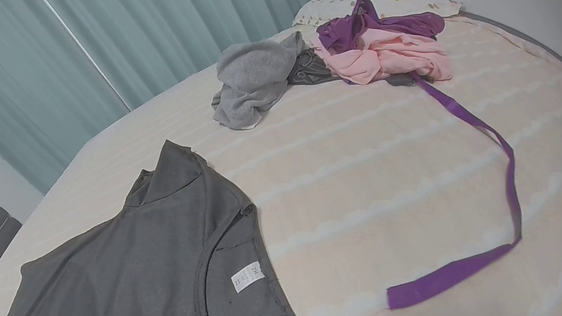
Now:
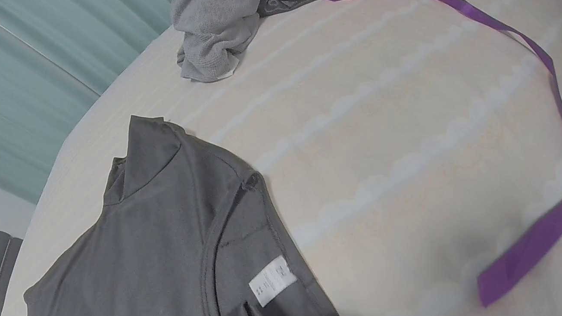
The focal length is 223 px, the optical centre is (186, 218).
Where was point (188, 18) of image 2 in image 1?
[230, 73]
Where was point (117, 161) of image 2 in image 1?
[144, 172]
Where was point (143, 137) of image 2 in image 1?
[172, 160]
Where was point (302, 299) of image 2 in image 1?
[265, 290]
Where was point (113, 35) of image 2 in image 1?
[159, 58]
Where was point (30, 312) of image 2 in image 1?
[24, 283]
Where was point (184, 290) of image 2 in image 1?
[181, 277]
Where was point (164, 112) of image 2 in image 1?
[192, 143]
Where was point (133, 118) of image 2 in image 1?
[167, 142]
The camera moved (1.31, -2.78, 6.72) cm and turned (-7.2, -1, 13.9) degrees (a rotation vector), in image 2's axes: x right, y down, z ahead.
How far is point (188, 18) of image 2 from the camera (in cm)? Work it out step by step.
Same point in image 1: (230, 73)
Lens distortion: too large to triangulate
Depth by eye ≈ 28.0 cm
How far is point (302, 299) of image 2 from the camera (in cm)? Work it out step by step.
Same point in image 1: (265, 290)
Lens distortion: too large to triangulate
Depth by eye ≈ 12.1 cm
